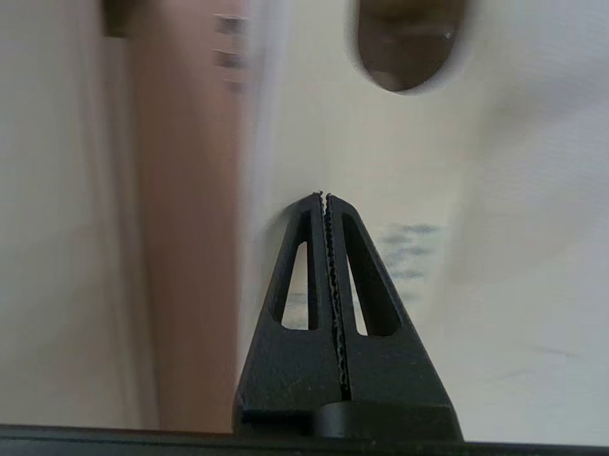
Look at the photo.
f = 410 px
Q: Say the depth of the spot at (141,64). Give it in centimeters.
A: Around 53.5 cm.
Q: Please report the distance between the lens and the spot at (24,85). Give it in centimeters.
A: Around 41.0 cm.
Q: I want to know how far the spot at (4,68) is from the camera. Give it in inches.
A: Around 15.3 in.
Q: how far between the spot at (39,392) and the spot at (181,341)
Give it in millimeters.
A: Around 220 mm.
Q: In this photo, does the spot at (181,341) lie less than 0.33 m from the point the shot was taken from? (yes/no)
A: No.
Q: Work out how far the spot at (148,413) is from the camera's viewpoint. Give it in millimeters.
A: Around 757 mm.
